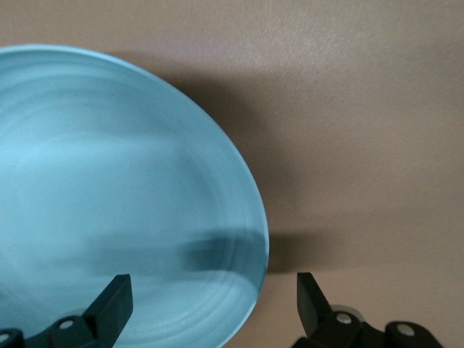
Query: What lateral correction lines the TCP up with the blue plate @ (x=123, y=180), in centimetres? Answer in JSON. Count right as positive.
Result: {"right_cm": -5.2}
